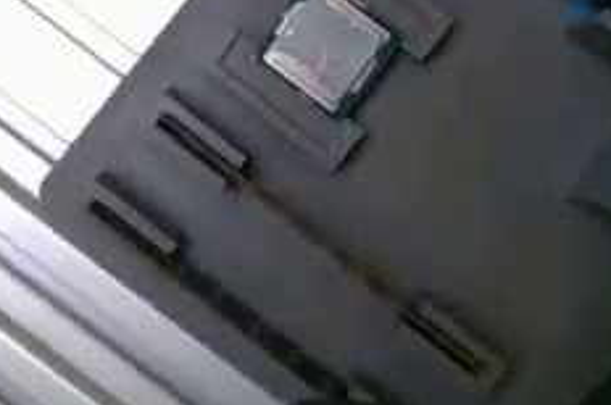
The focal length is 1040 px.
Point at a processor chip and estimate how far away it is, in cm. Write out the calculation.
Position in the image: (330, 48)
Edges: (285, 14), (370, 80)
Span in pixels = √((370 - 285)² + (80 - 14)²) = 108 px
True span ≈ 3.5 cm
Depth = focal length · true span / span in pixels = 1040 · 3.5 / 108 = 33.7 cm
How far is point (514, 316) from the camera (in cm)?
35.8
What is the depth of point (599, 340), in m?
0.359
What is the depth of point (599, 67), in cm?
35.4
